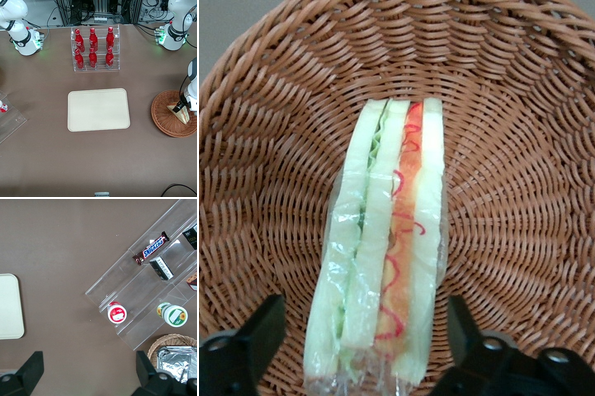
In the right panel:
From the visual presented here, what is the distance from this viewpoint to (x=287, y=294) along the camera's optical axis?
23.5 cm

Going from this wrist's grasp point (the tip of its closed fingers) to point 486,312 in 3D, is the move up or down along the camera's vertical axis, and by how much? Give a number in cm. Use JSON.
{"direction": "down", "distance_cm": 2.9}

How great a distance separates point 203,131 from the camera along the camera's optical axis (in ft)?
0.570

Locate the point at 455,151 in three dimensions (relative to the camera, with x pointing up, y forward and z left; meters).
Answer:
(0.030, 0.210, -0.038)

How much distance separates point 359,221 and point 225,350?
0.069m

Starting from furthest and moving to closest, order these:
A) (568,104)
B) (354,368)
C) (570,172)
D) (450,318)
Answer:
(570,172)
(568,104)
(450,318)
(354,368)

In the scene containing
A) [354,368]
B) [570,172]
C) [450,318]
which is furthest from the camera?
[570,172]

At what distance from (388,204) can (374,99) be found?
3.55 inches

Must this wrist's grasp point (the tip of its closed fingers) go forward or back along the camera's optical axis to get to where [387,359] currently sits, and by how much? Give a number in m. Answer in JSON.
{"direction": "back", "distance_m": 0.047}

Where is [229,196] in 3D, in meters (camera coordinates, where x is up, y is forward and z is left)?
(0.001, 0.204, 0.109)

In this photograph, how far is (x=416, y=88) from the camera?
20.7 cm

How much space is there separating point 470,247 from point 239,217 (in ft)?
0.520

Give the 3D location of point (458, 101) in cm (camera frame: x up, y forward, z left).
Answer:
(6.2, 20.6, -3.9)

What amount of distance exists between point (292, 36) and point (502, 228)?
173mm

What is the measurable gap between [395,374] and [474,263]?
0.402ft

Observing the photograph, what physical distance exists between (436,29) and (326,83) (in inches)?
2.96

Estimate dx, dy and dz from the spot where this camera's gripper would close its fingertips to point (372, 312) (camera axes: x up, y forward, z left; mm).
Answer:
(12, -43, -6)

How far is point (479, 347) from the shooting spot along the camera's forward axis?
0.107 metres

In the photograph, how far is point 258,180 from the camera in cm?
21.8

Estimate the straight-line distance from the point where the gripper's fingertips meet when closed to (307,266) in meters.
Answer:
0.085

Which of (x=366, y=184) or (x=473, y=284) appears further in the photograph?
(x=473, y=284)

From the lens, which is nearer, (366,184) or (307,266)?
(366,184)

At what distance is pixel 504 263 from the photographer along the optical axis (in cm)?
22.2

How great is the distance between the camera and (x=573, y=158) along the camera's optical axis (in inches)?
8.14

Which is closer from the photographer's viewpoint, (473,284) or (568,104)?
(568,104)

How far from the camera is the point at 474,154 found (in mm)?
211

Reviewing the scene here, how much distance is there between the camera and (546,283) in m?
0.227
